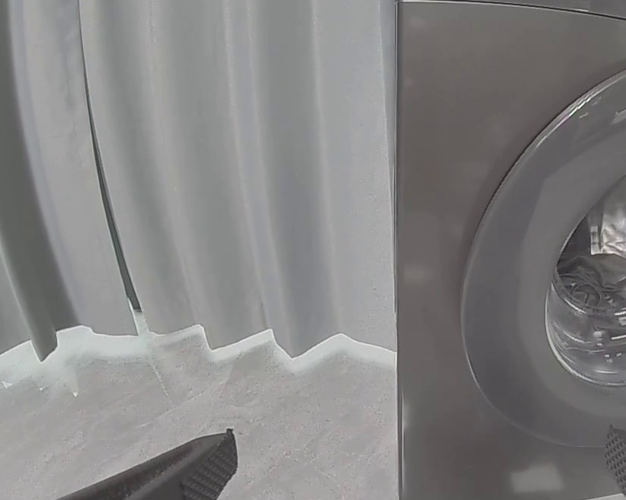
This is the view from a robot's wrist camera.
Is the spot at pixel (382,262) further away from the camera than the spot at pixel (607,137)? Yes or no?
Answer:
Yes
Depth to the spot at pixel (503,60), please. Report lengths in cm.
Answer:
About 26.7 cm
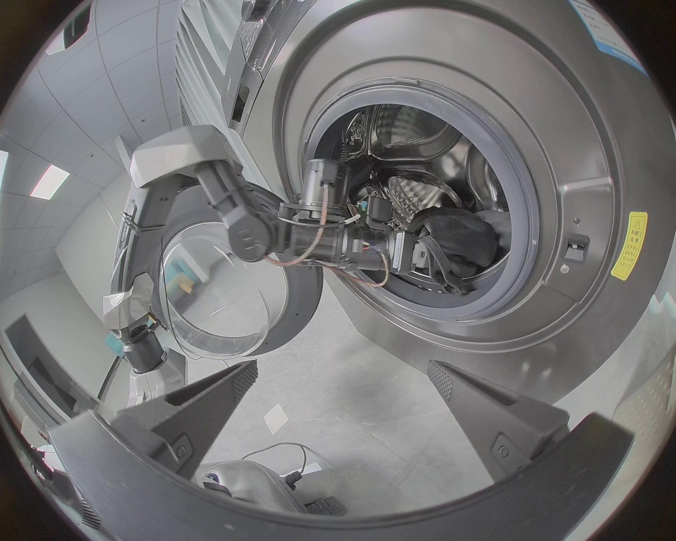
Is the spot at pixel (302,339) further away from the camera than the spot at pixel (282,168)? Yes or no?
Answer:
Yes
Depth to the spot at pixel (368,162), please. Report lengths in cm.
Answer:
About 47.1 cm
